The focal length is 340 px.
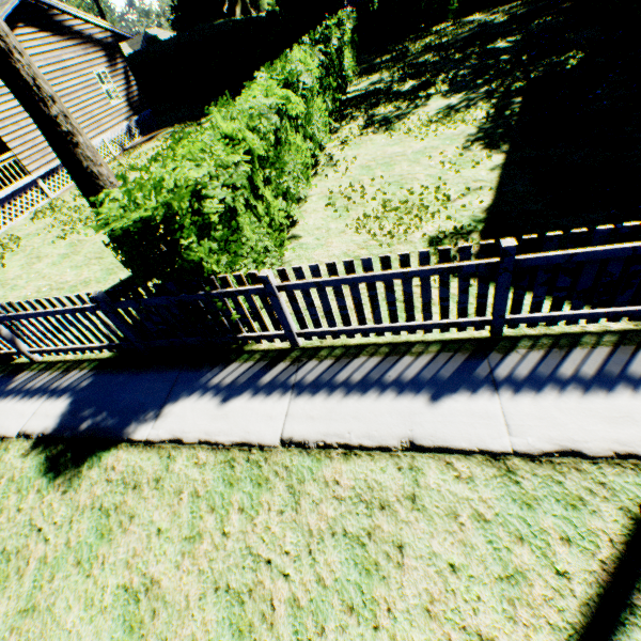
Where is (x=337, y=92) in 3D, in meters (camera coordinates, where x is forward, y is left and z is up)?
(11.83, -0.56, 7.88)

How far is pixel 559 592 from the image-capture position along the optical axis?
235cm

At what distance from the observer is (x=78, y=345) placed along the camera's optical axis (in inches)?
222

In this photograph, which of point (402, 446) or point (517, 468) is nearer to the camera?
point (517, 468)

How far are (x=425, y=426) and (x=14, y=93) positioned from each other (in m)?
7.48

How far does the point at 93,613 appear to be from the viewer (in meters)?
2.93

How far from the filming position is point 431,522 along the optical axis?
2812 millimetres

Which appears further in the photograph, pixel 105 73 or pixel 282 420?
pixel 105 73

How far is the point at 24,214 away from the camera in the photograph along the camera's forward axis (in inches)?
569

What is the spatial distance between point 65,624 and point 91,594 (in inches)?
9.7

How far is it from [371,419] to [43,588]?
350 cm

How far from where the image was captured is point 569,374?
343 centimetres

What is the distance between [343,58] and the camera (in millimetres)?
14480

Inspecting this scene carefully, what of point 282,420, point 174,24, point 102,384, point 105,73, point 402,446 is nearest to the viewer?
point 402,446

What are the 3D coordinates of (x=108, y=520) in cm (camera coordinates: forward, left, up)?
(351, 220, -207)

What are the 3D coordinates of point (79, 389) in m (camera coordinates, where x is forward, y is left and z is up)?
(5.13, 3.65, -1.05)

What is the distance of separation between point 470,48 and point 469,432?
18787 mm

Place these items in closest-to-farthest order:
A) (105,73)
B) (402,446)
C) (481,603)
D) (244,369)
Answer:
(481,603) → (402,446) → (244,369) → (105,73)

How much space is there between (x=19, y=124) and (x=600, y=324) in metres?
20.4

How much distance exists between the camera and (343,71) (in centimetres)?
1400

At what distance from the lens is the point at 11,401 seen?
210 inches

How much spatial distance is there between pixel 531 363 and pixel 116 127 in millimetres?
23180

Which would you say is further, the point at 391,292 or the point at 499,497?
the point at 391,292
